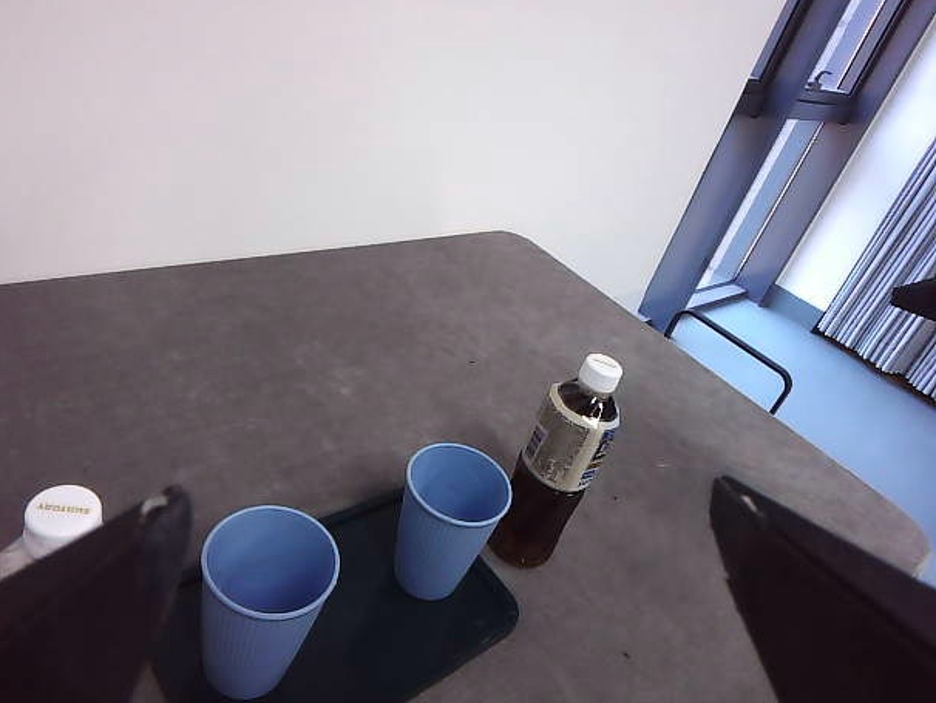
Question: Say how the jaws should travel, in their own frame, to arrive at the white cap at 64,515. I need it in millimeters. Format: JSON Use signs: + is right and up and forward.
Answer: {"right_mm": -169, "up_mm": -110, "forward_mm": 153}

